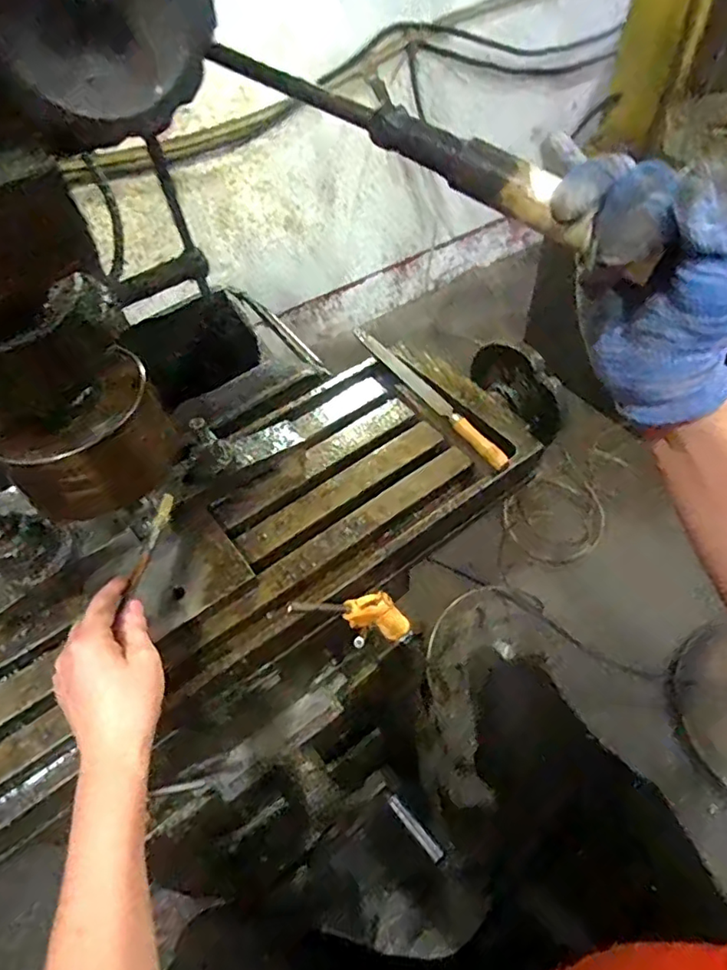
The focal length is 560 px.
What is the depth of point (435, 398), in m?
0.640
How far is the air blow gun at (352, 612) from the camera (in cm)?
54.4
